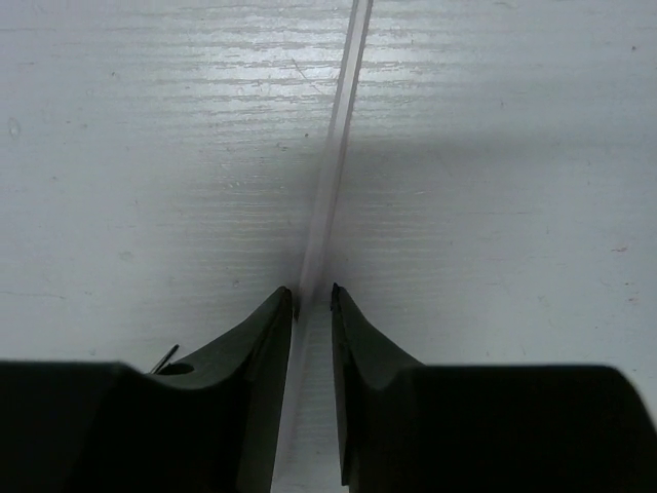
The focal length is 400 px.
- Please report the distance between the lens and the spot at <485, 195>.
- 5.6 inches from the camera.
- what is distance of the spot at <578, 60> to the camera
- 5.2 inches or so.
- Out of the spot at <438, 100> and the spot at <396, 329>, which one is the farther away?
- The spot at <396, 329> is further.
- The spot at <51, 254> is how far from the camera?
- Its depth is about 5.7 inches.
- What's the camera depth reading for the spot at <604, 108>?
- It's about 5.3 inches away.
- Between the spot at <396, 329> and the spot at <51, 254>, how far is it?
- About 5.1 inches apart.
